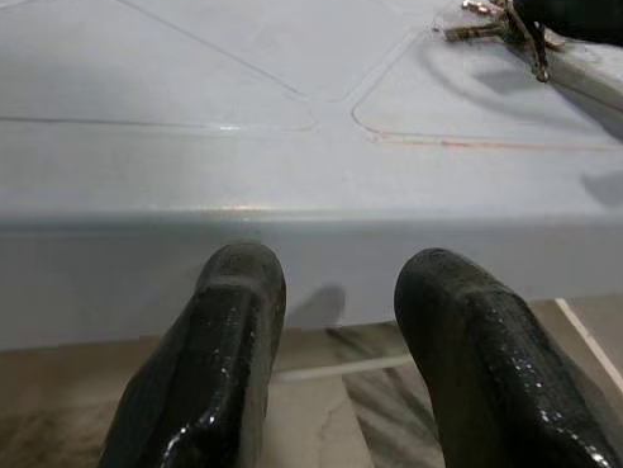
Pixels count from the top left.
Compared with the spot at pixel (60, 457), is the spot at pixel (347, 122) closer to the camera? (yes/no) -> Yes.
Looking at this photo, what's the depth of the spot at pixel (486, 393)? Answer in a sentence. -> The depth at the spot at pixel (486, 393) is 63 millimeters.
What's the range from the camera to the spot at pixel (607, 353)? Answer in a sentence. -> From the lens, the spot at pixel (607, 353) is about 1028 millimeters away.
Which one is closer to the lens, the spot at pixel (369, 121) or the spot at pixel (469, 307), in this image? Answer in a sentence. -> Depth-wise, of the spot at pixel (369, 121) and the spot at pixel (469, 307), the nearer is the spot at pixel (469, 307).
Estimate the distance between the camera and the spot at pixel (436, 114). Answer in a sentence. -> The spot at pixel (436, 114) sits 176 millimeters from the camera.
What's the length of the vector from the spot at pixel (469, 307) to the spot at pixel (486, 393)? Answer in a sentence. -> Going straight from the spot at pixel (469, 307) to the spot at pixel (486, 393) covers 14 millimeters.
